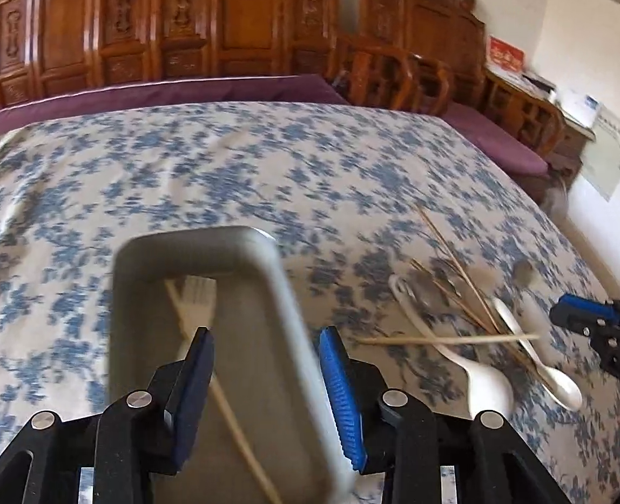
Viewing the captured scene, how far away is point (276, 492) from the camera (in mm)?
168

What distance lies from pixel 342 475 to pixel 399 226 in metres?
0.280

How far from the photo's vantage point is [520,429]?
0.219 meters

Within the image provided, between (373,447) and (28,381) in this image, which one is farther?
(28,381)

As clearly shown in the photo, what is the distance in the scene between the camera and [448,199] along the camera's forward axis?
456 millimetres

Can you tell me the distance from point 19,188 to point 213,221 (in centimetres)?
29.7

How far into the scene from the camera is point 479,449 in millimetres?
60

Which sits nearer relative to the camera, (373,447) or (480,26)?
(373,447)

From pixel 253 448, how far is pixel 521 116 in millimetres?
1566

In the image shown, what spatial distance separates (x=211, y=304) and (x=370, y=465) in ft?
0.672

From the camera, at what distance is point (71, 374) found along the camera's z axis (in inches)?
7.39

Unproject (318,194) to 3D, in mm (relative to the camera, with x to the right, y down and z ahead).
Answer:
(11, -70, 402)

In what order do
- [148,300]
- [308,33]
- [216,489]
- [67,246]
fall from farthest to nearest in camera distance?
[308,33] → [67,246] → [148,300] → [216,489]

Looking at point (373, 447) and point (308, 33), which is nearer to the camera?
point (373, 447)

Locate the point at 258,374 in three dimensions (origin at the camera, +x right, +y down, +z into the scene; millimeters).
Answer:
(-36, 89, 226)

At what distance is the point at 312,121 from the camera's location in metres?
0.565

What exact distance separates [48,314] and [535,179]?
1.420 metres

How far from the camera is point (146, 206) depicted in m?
0.334

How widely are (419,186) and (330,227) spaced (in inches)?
7.51

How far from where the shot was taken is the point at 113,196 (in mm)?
337

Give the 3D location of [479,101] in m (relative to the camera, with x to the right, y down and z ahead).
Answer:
(0.869, -0.736, 1.383)

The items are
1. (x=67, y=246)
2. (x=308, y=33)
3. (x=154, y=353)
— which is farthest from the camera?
(x=308, y=33)

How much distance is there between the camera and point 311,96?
97.6 cm
